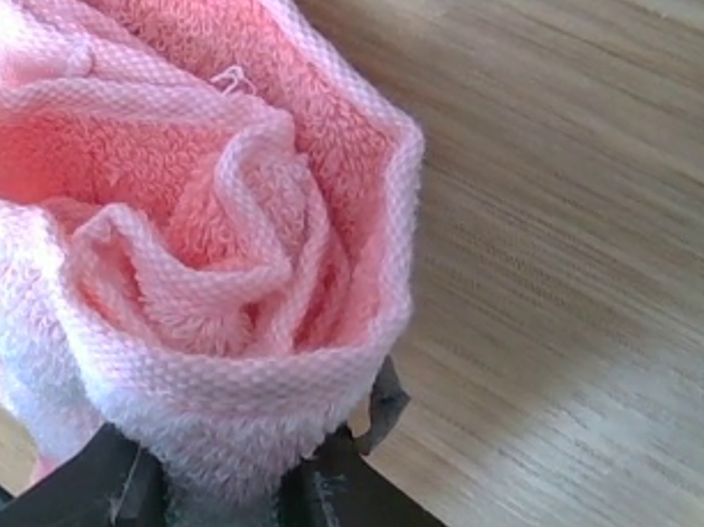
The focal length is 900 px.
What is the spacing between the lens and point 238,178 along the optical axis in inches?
4.80

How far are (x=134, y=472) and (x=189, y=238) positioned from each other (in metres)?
0.036

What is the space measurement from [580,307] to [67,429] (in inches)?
3.11

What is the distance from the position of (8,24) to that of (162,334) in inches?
2.35

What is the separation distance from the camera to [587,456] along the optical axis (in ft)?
0.487

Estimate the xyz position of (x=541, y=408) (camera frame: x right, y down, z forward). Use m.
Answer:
(0.030, 0.023, 0.148)

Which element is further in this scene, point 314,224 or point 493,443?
point 493,443

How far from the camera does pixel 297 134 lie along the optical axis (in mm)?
133

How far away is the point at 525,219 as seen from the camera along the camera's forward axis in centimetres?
12.9

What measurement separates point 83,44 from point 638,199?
8.0 centimetres

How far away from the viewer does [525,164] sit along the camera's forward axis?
0.125 m

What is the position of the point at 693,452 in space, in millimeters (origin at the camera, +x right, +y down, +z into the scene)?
(49, 27, 136)

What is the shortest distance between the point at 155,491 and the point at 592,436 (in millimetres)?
75

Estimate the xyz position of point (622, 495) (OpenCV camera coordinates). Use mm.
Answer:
(43, 37, 148)

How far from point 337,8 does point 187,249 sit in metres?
0.039

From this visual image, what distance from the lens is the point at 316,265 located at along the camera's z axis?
12.4cm

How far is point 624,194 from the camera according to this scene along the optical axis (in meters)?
0.120

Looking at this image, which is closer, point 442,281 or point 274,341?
point 274,341

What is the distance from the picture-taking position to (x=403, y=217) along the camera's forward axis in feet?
0.409

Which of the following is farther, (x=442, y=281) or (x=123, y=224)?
(x=442, y=281)

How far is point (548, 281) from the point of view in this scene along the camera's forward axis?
0.134 m
